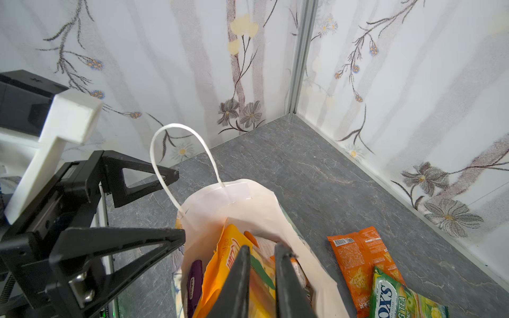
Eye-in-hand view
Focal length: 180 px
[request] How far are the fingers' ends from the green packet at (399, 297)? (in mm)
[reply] 440 millimetres.
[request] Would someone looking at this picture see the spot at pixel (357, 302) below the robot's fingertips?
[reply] Yes.
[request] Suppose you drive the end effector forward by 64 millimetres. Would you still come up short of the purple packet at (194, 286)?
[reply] Yes.
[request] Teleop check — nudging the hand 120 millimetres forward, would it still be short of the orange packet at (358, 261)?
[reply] Yes.
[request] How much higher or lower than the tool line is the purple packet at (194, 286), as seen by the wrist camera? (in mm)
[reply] Down by 176 millimetres.
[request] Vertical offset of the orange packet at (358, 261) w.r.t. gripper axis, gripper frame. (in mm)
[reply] Down by 299 millimetres.
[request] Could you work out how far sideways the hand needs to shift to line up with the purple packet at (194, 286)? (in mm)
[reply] Left by 90 millimetres.
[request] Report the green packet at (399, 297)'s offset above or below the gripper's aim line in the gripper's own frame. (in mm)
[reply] Down by 315 millimetres.
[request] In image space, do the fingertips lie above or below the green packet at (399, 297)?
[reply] Above.
